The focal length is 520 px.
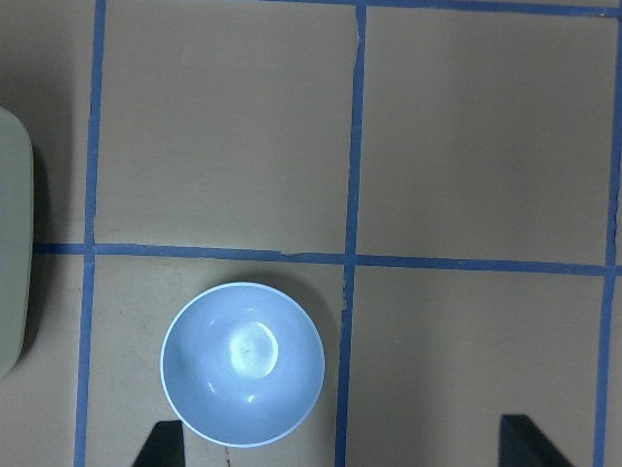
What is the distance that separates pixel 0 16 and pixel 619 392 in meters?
0.672

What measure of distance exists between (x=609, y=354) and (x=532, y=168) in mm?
187

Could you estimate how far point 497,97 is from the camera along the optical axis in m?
0.485

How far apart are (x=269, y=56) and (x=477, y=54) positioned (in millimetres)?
192

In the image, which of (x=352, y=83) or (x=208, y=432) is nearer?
(x=208, y=432)

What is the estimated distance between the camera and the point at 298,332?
18.10 inches

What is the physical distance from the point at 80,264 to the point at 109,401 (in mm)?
131

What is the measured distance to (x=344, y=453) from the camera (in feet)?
1.573

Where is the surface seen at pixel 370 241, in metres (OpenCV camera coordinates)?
(0.055, 0.008, 0.481)

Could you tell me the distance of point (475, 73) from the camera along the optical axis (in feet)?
1.591

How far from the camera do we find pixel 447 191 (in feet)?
1.583

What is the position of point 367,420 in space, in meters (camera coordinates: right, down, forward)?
(0.053, 0.174, 0.480)

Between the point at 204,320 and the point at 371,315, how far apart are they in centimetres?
15.3

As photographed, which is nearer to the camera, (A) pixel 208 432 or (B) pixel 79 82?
(A) pixel 208 432

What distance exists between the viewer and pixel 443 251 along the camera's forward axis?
48.2 cm

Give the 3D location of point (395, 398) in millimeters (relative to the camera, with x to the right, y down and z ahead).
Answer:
(79, 153, 480)

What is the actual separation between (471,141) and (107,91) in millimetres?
339

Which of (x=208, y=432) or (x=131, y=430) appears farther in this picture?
(x=131, y=430)

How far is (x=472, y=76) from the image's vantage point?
0.485 m

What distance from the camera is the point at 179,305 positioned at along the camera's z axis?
0.479m

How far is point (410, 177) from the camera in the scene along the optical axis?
18.98 inches
